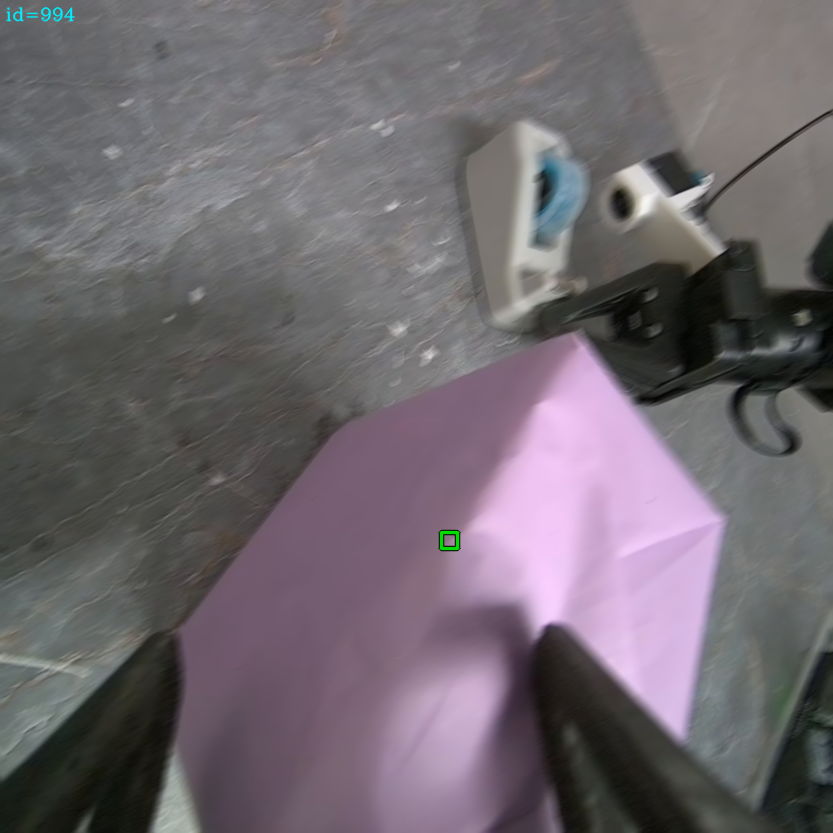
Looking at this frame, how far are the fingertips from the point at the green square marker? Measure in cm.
3
